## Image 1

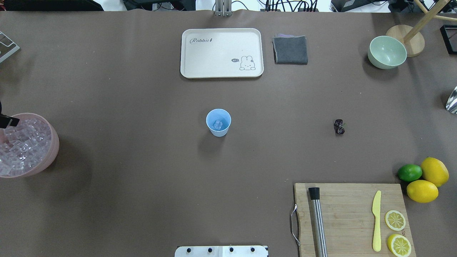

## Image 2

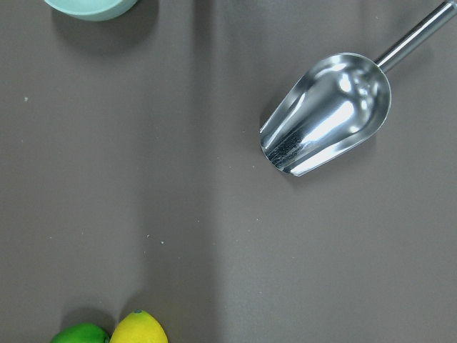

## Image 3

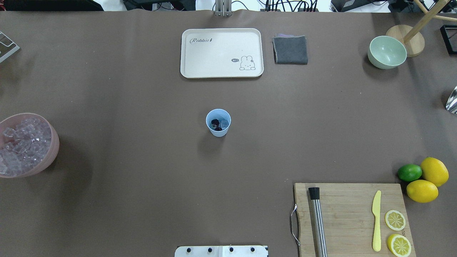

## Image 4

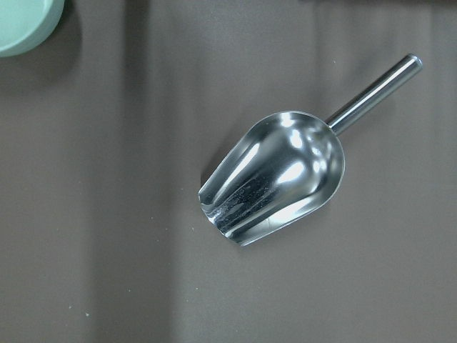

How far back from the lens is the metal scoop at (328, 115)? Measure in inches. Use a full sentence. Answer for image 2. Measured from the camera, the metal scoop at (328, 115) is 14.5 inches away.
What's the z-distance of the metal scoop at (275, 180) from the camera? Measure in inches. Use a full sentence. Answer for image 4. The photo places the metal scoop at (275, 180) at a depth of 12.7 inches.
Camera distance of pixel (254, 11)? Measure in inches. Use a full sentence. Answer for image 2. The camera's distance to pixel (254, 11) comes out to 15.5 inches.
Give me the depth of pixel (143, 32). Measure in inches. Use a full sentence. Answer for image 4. Relative to the camera, pixel (143, 32) sits at a depth of 13.3 inches.
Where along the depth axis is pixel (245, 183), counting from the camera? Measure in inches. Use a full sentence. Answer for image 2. The depth of pixel (245, 183) is 15.6 inches.
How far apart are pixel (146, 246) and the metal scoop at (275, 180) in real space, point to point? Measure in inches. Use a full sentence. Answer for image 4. Measured point to point, pixel (146, 246) and the metal scoop at (275, 180) are 5.9 inches apart.
